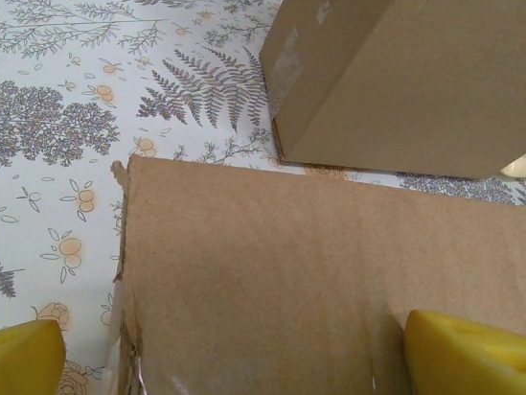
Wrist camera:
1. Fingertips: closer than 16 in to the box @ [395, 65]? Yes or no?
Yes.
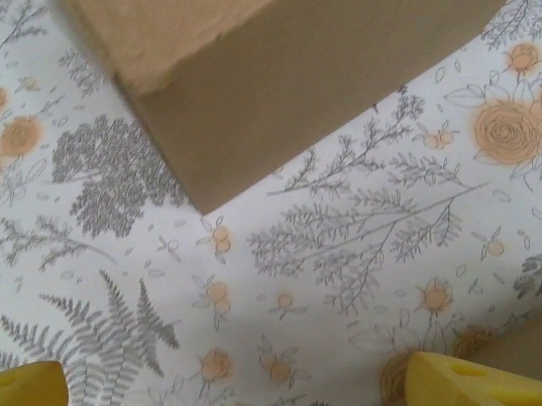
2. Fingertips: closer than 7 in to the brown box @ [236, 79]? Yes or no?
Yes.
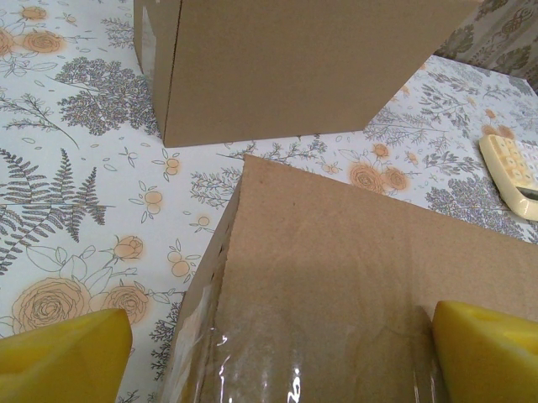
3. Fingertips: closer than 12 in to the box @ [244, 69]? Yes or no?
Yes.
